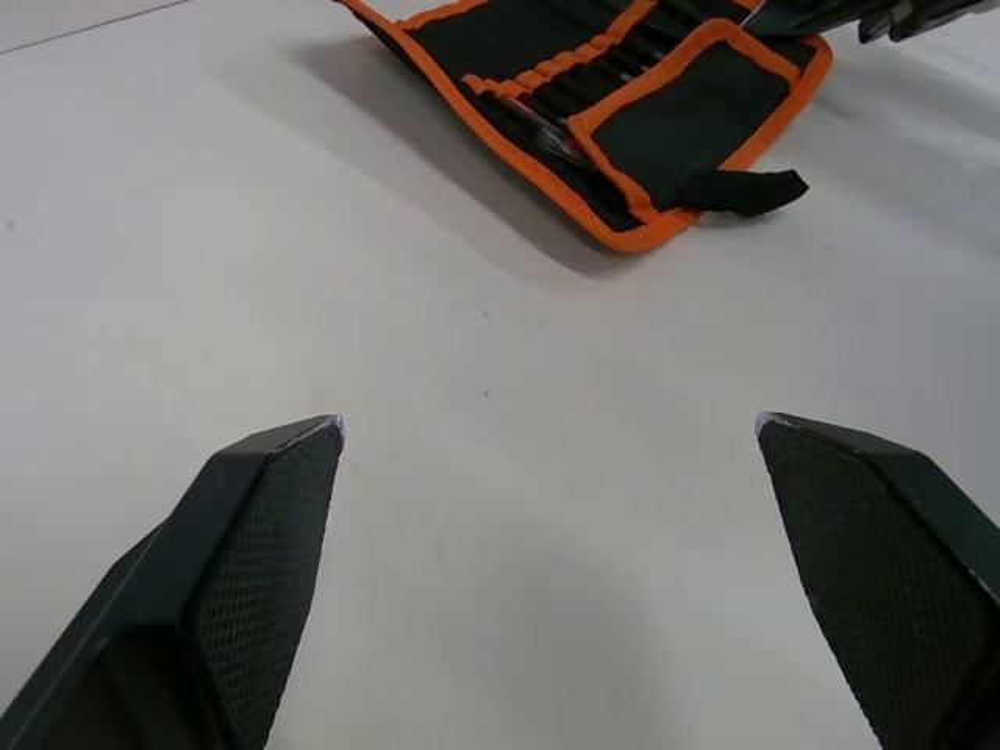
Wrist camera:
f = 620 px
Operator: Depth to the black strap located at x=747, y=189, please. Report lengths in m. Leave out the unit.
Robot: 0.223
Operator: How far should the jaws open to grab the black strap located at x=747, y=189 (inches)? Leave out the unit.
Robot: 0.6
